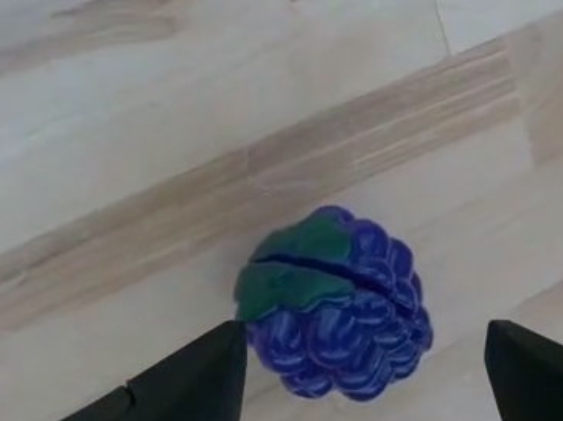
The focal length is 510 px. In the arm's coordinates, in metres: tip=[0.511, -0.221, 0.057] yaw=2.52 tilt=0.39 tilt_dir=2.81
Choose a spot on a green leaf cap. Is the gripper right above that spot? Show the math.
Green leaf cap: at (286, 286)
Going straight down, the gripper lands at: (352, 330)
Offset right in the image: about -0.012 m
Offset up in the image: about 0.008 m
Image right, in the arm's axes = (cos(yaw), sin(yaw)) = (cos(2.52), sin(2.52)) = (-0.813, 0.582)
Image up, in the arm's axes = (-sin(yaw), cos(yaw)) = (-0.582, -0.813)
Move = offset right * image right + offset up * image up = -0.012 * (-0.813, 0.582) + 0.008 * (-0.582, -0.813) = (0.005, -0.013) m
New position = tip + move = (0.511, -0.221) + (0.005, -0.013) = (0.516, -0.234) m
Distance to move = sqrt(0.005^2 + (-0.013)^2) = 0.014 m
Lined up (within 0.02 m)? 0.014 < 0.02, so yes
